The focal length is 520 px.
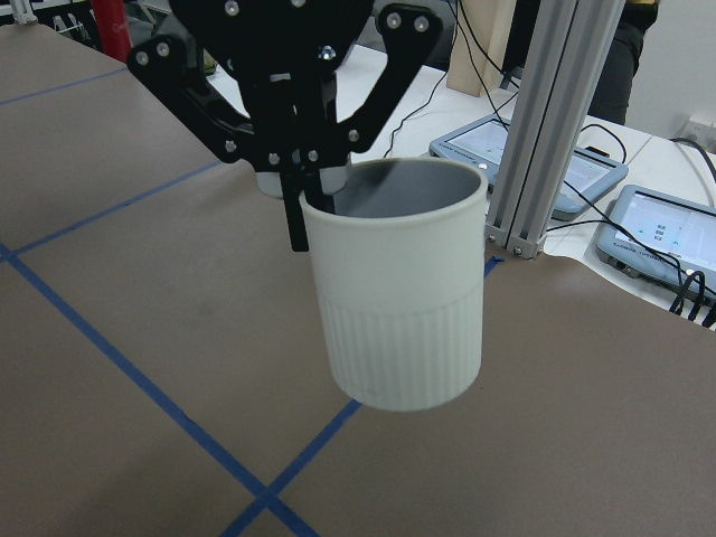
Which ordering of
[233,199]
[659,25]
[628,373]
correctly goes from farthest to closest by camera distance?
[659,25], [233,199], [628,373]

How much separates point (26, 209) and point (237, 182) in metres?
0.25

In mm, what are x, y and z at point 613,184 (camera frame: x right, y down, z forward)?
(429, -140, 872)

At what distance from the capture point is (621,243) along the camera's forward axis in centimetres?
74.3

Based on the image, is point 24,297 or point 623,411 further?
point 24,297

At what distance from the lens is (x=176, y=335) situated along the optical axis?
47.9 cm

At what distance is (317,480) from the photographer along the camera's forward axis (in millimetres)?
378

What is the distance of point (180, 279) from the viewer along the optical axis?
21.19 inches

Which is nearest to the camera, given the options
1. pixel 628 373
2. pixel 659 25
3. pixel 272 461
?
pixel 272 461

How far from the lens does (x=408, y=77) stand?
0.21 m

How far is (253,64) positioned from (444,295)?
132 millimetres

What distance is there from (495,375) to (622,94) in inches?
45.29

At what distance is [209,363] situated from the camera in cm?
45.7

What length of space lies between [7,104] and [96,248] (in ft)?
1.51

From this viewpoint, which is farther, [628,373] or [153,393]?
[628,373]

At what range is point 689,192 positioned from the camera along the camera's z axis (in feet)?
3.02

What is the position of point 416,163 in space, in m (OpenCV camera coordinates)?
(0.030, -0.053, 0.267)

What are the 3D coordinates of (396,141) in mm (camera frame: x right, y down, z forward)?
(74, -249, 1027)

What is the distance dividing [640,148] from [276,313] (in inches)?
35.26

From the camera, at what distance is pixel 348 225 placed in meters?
0.22

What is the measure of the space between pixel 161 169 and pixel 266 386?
0.40m

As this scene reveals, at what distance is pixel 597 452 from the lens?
406mm
